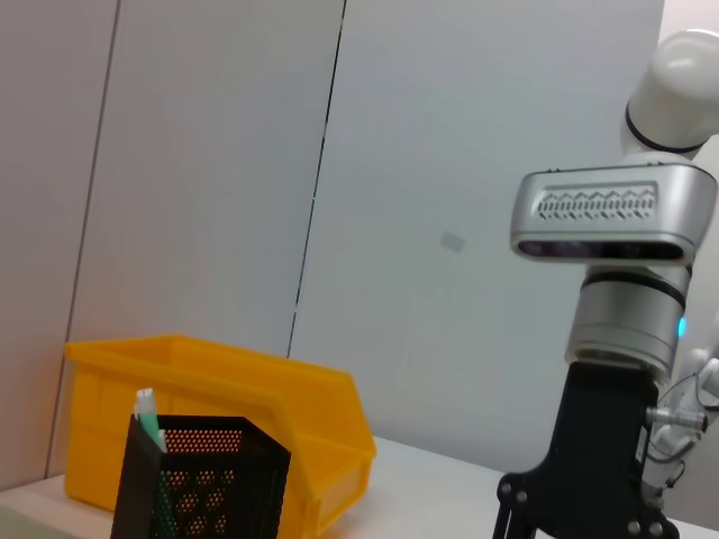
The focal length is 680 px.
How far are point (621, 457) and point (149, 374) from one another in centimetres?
32.1

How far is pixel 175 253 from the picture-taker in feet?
2.247

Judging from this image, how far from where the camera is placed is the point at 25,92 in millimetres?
491

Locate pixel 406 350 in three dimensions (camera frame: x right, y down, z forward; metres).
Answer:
(0.072, 0.104, 0.905)

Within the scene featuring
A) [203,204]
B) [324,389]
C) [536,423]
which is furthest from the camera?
[536,423]

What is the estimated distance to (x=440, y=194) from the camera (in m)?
0.898

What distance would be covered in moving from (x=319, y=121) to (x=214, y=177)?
257 mm

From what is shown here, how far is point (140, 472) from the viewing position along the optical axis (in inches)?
14.38

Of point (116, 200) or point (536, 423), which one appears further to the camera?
point (536, 423)

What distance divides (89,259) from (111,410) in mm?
135

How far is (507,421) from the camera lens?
2.830ft

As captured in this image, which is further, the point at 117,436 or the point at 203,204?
the point at 203,204

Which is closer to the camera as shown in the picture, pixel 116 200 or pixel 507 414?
pixel 116 200

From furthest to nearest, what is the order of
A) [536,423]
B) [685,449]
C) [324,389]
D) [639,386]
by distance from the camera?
[685,449]
[536,423]
[324,389]
[639,386]

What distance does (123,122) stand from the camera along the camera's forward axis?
0.587 metres

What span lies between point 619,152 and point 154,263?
560 mm

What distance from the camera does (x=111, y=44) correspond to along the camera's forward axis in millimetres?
562

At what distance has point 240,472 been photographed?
0.361m

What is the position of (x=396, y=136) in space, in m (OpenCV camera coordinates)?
(0.059, -0.183, 0.919)

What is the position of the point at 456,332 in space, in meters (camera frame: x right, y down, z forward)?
(0.136, 0.078, 0.885)

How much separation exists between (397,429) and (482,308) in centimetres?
19.6

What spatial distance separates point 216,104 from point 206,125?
0.027 m

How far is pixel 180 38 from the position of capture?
64.0 cm
